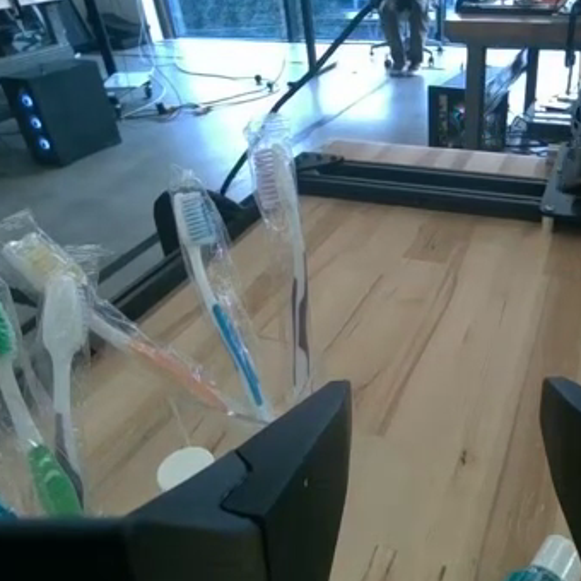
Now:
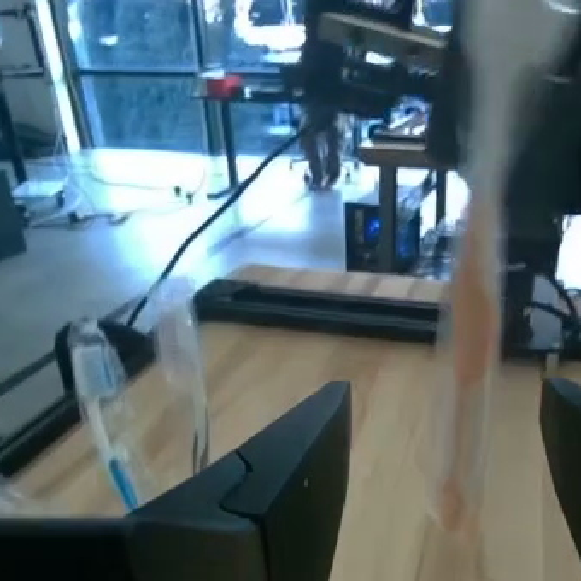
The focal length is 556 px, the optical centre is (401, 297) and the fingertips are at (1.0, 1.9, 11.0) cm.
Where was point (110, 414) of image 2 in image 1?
[212, 262]
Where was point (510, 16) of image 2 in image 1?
out of view
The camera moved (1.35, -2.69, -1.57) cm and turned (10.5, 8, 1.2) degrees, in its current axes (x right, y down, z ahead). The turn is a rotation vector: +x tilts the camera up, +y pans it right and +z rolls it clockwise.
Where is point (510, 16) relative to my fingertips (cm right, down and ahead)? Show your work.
Same point in image 1: out of view, so can't triangulate
Depth: about 14.8 cm
Right of the camera = (x - centre x) * depth / focal length = (510 - 401) * 14.8 / 556 = 2.9 cm
Down from the camera = (y - centre y) * depth / focal length = (16 - 297) * 14.8 / 556 = -7.5 cm
Offset = (right, down, depth) - fingertips = (2.9, -7.5, 14.8) - (1.0, 1.9, 11.0) = (1.9, -9.4, 3.8) cm
Is that point where the fingertips would close? no
